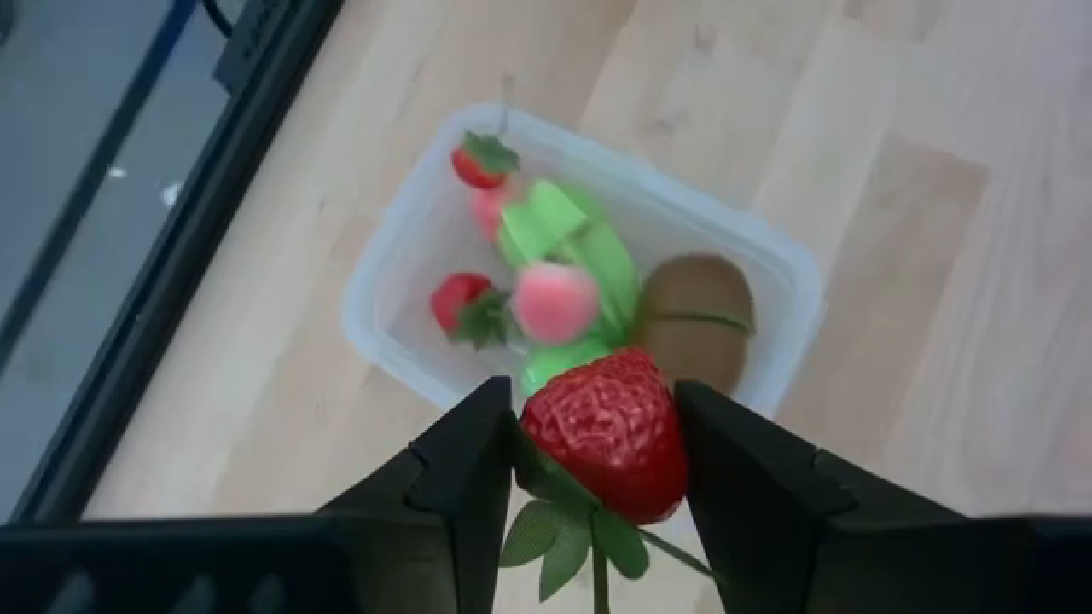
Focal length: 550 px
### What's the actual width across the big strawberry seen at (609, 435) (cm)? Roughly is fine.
3cm

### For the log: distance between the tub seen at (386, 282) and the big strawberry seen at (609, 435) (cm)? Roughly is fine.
17cm

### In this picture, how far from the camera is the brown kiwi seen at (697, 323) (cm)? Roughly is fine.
21cm

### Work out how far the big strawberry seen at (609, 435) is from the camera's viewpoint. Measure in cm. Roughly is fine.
9cm

